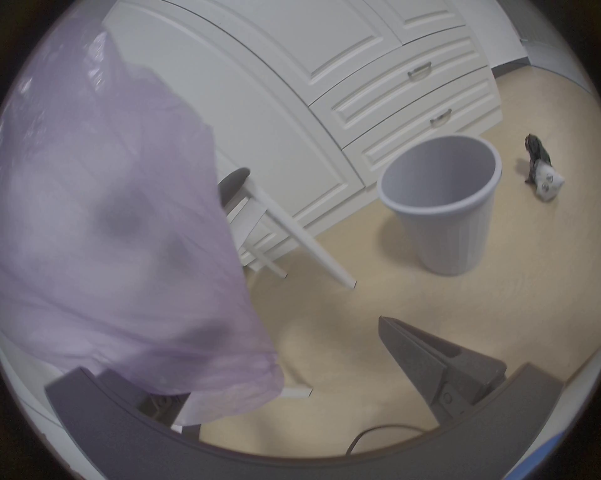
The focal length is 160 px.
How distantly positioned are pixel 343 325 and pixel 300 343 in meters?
0.162

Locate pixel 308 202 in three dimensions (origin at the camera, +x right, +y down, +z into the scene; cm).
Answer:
(3.5, -15.9, 66.4)

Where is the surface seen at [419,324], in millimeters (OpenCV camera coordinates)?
(267, 187, 287)

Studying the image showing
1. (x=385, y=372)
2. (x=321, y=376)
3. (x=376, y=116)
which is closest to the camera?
(x=385, y=372)

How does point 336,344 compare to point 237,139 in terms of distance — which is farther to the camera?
point 237,139

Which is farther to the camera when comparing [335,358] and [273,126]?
[273,126]

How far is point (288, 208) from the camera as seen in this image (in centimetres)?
69.1

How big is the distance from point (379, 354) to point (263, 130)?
0.732m

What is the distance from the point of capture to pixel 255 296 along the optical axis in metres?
0.838

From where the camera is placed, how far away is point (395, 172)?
1.014 feet

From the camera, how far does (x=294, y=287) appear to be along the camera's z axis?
673mm

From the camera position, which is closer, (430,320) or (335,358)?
(430,320)

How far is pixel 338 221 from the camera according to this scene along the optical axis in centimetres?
73.0

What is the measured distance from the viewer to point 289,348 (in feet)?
1.594

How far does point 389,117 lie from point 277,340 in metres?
0.886

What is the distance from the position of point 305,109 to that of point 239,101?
0.725 feet

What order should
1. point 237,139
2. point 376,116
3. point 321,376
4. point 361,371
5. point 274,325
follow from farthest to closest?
point 274,325 > point 237,139 > point 376,116 > point 321,376 > point 361,371

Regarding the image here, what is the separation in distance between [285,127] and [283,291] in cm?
64.8

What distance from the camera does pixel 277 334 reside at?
22.21 inches

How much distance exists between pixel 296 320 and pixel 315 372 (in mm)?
201

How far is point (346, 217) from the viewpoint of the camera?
712 mm

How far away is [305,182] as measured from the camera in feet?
1.993

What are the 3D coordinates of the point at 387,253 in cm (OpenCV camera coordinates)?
(26.7, 4.0, 46.3)
